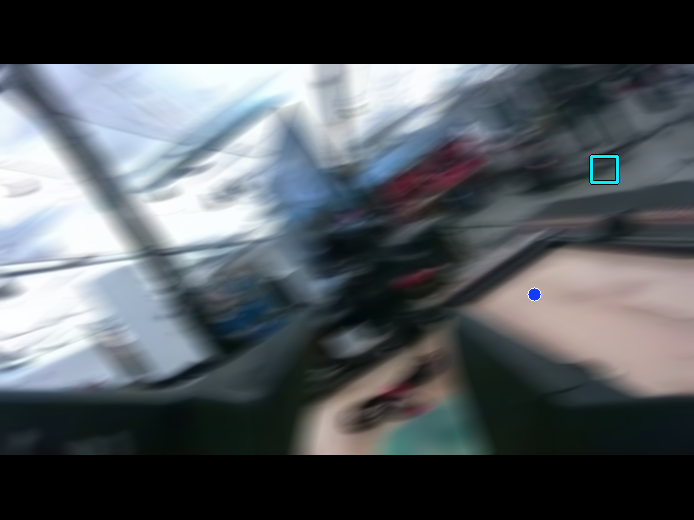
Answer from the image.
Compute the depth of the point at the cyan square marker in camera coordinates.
4.13 meters.
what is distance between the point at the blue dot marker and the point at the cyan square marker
4.59 meters.
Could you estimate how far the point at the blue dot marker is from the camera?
0.61 meters.
